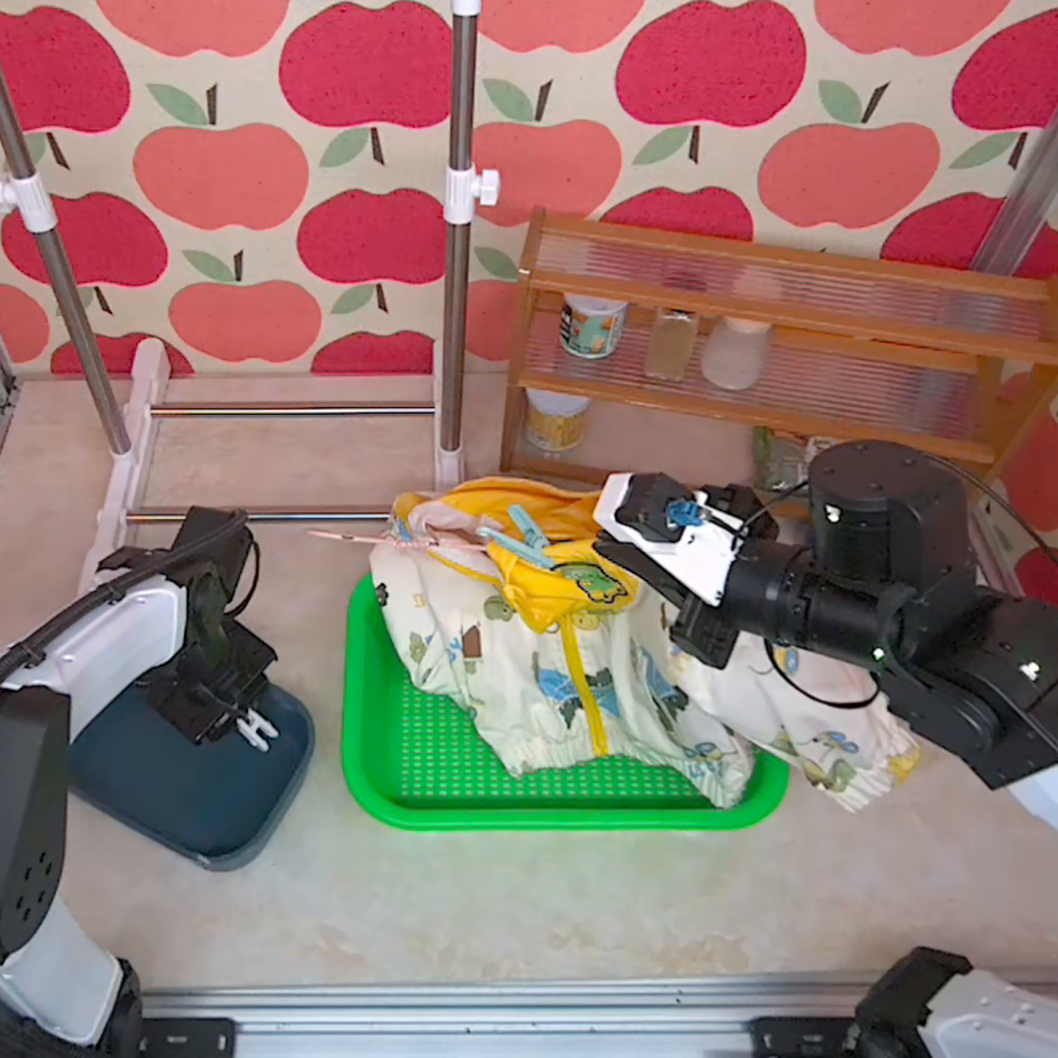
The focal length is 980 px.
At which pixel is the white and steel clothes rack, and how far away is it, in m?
(16, 191), 0.820 m
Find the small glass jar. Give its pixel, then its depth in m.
(673, 327), 0.970 m
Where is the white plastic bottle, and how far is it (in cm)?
(735, 350), 100.8 cm
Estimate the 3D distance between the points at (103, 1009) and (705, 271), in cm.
80.4
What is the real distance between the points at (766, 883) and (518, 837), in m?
0.22
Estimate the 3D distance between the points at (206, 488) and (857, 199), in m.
0.80
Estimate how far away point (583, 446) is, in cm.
115.1
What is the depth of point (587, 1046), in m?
0.78
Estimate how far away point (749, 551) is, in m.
0.57
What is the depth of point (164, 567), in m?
0.69
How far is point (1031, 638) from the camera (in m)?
0.47
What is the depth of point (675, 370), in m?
1.01
